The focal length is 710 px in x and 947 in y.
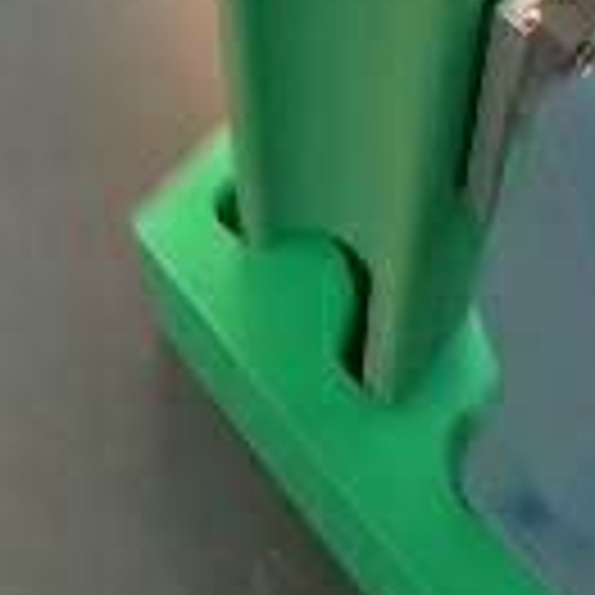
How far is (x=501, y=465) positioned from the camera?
15.3 cm

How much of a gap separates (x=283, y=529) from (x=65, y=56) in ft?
0.542

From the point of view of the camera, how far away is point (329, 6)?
0.148 m

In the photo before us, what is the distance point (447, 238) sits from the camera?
150 mm

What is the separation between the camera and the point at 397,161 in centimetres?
12.8

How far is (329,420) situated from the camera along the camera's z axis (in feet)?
0.590

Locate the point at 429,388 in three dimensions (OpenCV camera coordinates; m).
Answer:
(0.034, 0.017, 0.183)

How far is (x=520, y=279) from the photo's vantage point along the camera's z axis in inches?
4.06

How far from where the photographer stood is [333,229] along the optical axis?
191mm

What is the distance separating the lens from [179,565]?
0.715 ft

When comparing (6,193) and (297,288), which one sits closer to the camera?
(297,288)

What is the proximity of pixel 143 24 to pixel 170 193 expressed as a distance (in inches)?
4.33

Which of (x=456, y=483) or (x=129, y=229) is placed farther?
(x=129, y=229)

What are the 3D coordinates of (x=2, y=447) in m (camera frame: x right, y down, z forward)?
(-0.091, 0.034, 0.230)

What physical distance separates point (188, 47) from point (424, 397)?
16.0 centimetres

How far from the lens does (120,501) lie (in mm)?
224

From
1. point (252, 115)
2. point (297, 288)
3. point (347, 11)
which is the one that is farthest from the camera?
point (297, 288)

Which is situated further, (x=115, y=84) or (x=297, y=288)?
(x=115, y=84)

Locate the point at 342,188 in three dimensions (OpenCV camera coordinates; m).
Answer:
(0.012, -0.021, 0.181)

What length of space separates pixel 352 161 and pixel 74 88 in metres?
0.150

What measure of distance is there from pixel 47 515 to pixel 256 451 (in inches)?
2.49

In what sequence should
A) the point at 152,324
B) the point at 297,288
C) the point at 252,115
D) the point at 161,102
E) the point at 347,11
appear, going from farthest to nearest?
the point at 161,102, the point at 152,324, the point at 297,288, the point at 252,115, the point at 347,11
